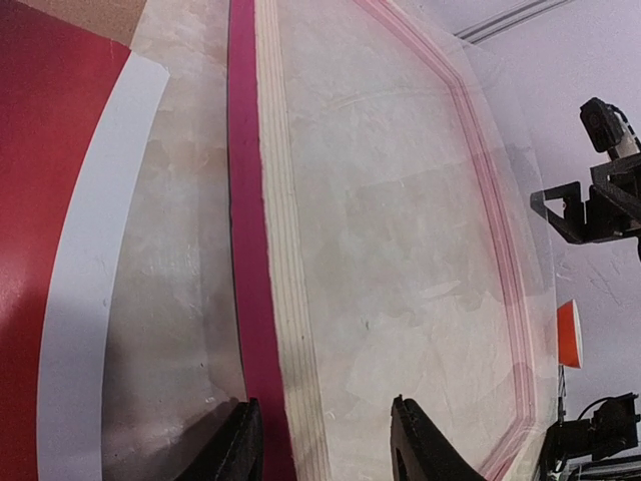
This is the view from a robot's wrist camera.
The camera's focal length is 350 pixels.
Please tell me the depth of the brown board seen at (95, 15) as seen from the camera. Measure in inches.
That's 3.5 inches.
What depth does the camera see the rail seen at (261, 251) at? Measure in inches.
I'd say 4.3 inches.
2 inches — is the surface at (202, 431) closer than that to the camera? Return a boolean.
False
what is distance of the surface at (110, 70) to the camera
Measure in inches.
3.6 inches from the camera.
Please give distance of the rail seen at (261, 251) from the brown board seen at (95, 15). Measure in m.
My estimate is 0.105 meters.
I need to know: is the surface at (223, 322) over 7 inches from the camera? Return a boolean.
False
